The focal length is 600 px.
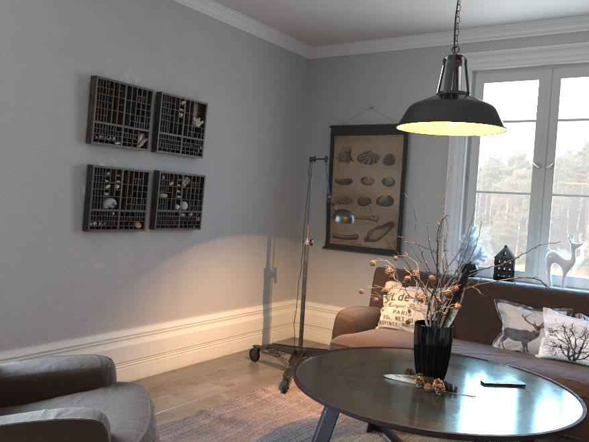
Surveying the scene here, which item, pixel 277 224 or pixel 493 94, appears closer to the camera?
pixel 493 94

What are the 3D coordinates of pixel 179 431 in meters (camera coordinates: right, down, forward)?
(-0.61, 1.12, 3.17)

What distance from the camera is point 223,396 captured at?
152 inches

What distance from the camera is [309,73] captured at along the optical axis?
5.68 meters

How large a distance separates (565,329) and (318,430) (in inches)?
70.3

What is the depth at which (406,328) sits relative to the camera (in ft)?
13.8

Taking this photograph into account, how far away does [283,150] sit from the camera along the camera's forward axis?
5.44 metres

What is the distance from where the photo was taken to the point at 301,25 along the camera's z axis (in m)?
4.93

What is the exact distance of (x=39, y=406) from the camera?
94.4 inches

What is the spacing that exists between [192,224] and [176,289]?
0.49 metres

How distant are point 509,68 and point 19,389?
4.06 m

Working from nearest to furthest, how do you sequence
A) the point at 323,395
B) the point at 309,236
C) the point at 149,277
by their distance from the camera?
1. the point at 323,395
2. the point at 149,277
3. the point at 309,236

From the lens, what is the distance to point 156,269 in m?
4.24

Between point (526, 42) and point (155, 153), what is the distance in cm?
292

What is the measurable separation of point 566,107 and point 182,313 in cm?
325

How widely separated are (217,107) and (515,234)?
8.27 ft

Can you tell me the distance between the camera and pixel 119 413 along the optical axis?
225 centimetres

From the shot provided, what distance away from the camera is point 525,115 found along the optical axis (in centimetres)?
463

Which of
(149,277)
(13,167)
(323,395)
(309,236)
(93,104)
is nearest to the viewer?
(323,395)

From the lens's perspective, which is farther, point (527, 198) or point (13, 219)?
point (527, 198)

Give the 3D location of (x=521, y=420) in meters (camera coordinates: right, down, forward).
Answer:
(0.89, 0.78, 2.36)

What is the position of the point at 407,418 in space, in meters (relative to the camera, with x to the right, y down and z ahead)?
(0.43, 0.75, 2.30)

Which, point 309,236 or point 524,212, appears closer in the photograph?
point 524,212
